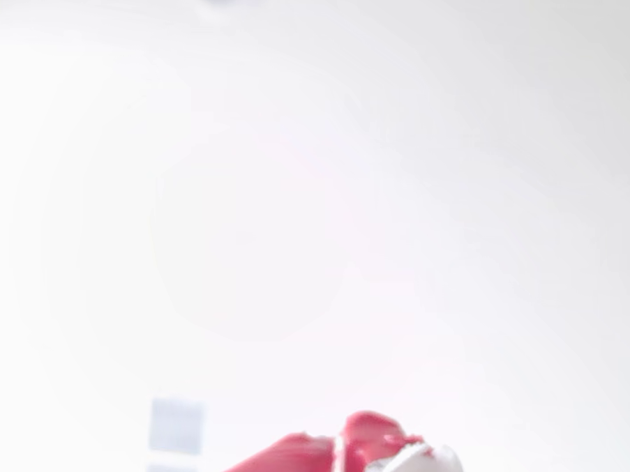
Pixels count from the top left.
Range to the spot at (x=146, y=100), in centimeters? 80.0 cm.
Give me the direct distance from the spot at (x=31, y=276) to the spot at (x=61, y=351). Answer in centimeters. 7.6 cm.
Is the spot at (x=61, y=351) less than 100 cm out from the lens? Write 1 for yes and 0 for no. 1
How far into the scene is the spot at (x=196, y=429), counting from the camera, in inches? 30.1 in.
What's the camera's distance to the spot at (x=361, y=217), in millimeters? 801 mm.
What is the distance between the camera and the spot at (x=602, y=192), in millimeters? 821 mm.
